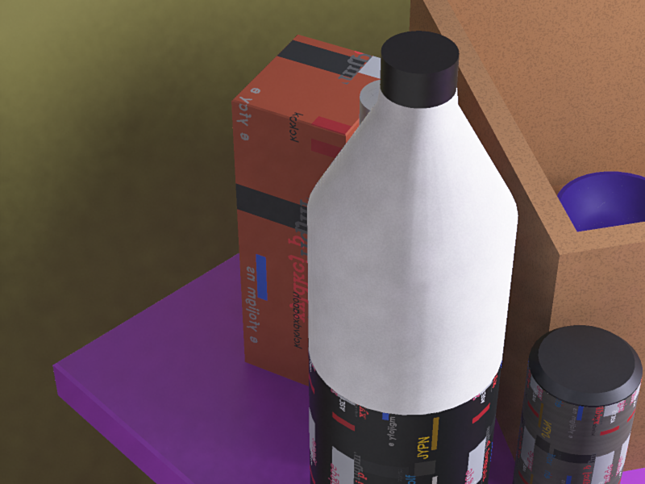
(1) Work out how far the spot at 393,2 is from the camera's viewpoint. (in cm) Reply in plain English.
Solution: Somewhere near 122.1 centimeters.
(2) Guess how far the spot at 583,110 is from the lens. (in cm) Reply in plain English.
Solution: 94.7 centimeters.
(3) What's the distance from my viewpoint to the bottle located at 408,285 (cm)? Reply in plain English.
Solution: It's 57.0 centimeters away.
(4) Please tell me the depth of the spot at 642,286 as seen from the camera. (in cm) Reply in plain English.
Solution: 70.3 centimeters, roughly.
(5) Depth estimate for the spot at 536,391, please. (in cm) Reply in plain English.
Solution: About 67.2 centimeters.
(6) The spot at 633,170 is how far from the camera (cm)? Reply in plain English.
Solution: 99.1 centimeters or so.
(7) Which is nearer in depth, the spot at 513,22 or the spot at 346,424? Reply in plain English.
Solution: Looks like the spot at 346,424.
